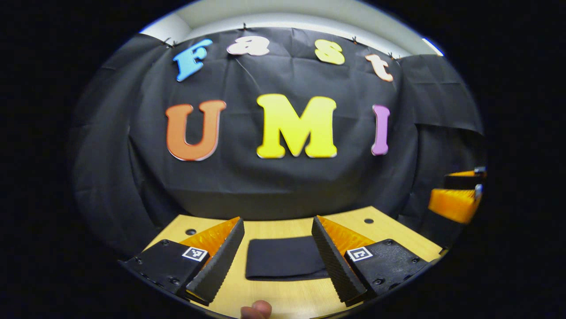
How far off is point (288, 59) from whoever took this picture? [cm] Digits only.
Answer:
49.3
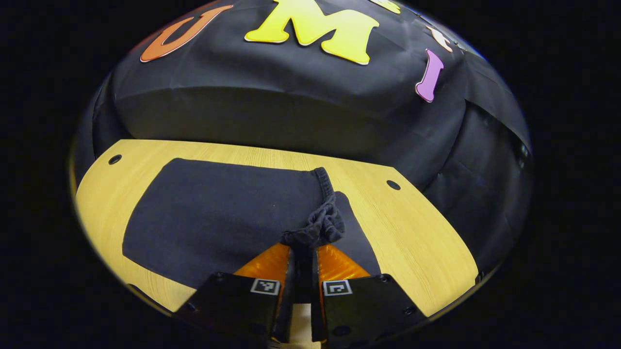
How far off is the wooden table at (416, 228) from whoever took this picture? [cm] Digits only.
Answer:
27.7
